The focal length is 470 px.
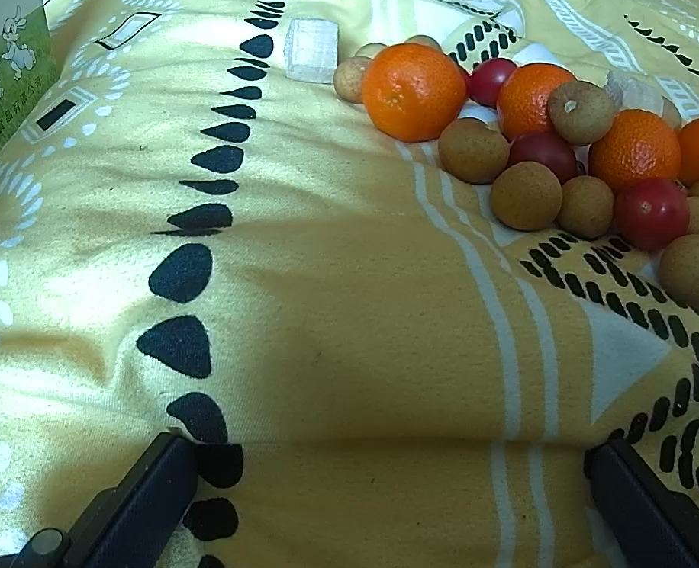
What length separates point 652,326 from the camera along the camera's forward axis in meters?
0.112

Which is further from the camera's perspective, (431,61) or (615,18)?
(615,18)

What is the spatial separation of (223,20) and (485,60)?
0.143 meters

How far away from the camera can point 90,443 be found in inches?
3.49

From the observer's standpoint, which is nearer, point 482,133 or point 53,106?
point 482,133

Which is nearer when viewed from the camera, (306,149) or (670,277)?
(670,277)

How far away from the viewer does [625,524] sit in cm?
7.3

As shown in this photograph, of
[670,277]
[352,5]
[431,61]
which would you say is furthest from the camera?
[352,5]

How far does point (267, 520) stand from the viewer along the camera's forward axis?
0.265ft

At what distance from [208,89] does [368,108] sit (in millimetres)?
73

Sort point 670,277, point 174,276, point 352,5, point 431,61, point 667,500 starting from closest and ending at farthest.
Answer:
point 667,500 → point 174,276 → point 670,277 → point 431,61 → point 352,5

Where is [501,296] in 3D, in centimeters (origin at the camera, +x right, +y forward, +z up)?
(3.4, 10.0, -0.3)

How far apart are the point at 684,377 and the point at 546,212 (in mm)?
73

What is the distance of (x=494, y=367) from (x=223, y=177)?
10.5cm

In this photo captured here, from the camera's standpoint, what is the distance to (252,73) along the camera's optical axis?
202 mm

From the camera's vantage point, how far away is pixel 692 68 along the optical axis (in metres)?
0.264

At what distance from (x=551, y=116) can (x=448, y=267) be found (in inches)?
3.55

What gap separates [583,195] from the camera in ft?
0.485

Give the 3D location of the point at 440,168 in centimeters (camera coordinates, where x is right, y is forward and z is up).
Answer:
(3.4, 17.1, 4.4)

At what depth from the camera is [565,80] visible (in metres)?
0.168

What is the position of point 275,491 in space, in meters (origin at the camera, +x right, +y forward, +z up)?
(-0.015, 0.084, -0.040)

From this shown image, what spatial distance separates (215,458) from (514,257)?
99 mm

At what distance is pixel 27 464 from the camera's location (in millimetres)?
81
